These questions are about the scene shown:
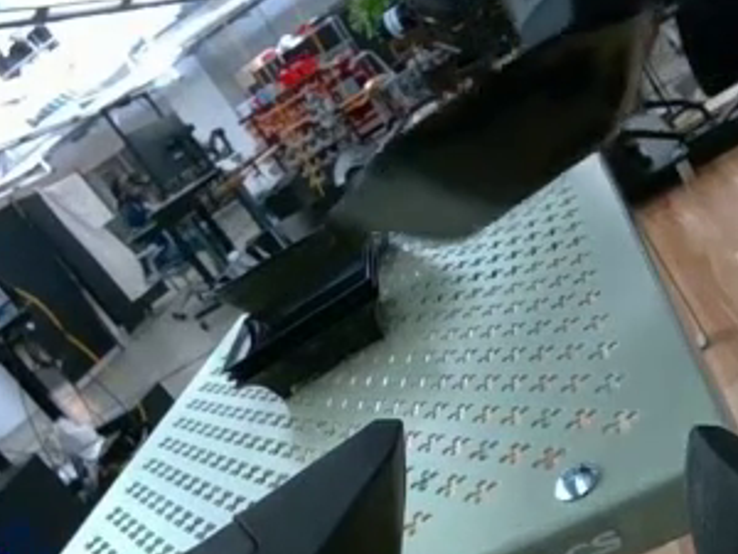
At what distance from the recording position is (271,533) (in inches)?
2.84

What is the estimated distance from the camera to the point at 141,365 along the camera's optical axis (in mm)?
4157

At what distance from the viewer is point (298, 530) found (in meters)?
0.072

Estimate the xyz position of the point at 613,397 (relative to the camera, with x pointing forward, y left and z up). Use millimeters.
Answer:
(173, -55, -27)

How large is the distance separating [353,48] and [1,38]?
2085mm

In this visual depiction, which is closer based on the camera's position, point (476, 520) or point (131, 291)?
point (476, 520)

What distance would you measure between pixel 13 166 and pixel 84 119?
18.74 inches

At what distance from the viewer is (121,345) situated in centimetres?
418.4

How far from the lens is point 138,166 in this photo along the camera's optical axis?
4.593m

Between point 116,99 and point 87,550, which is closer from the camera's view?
point 87,550

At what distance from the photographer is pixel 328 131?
13.789 feet

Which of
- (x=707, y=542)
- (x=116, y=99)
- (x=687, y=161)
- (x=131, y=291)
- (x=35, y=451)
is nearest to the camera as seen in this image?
(x=707, y=542)

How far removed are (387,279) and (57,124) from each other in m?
5.054

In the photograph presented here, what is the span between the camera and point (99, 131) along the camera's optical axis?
4857mm

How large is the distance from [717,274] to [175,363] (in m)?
3.911

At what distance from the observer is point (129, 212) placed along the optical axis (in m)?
4.466

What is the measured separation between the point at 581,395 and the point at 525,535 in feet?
0.140

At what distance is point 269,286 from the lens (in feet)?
1.253

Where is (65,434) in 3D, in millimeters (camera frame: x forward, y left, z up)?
(3785, 1350, -717)

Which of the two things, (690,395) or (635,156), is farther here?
(635,156)

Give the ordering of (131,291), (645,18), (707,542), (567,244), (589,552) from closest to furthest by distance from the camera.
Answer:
(707,542) → (589,552) → (645,18) → (567,244) → (131,291)

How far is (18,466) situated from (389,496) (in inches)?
151.81

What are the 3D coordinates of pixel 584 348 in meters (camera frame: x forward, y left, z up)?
(0.201, -0.056, -0.018)
